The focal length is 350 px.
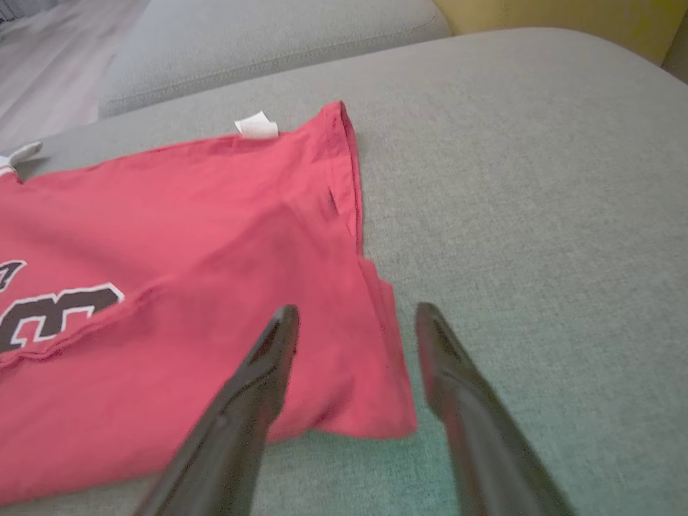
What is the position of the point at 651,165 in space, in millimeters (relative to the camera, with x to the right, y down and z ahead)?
(189, -57, 212)

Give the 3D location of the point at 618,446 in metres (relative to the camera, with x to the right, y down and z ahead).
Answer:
(0.106, 0.072, 0.125)

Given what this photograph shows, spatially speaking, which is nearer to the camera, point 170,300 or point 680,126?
point 170,300

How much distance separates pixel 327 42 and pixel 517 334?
1.620ft

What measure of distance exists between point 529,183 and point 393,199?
0.082 meters

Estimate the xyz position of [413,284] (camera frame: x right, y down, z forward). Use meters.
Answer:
(0.035, 0.013, 0.177)

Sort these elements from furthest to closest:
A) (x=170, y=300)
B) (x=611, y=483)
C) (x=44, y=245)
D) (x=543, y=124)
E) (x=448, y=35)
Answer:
(x=448, y=35) > (x=543, y=124) > (x=44, y=245) > (x=170, y=300) > (x=611, y=483)

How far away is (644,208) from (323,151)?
19.2cm

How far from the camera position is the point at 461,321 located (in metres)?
0.162

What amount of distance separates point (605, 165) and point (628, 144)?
3.1 cm

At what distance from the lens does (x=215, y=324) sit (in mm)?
153

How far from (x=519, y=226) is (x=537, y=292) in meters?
0.042

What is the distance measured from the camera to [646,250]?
173 millimetres

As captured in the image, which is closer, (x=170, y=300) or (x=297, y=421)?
(x=297, y=421)

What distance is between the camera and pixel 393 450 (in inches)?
5.35

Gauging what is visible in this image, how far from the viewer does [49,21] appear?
2.500 meters

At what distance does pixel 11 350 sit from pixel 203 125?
0.213 metres

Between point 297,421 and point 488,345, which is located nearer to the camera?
point 297,421

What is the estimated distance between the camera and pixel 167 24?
596 mm

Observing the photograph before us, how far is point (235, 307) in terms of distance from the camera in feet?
0.491

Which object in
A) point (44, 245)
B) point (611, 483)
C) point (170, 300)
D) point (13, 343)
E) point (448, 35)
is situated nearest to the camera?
point (611, 483)

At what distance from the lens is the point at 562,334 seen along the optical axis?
153 mm

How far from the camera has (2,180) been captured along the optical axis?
276 millimetres
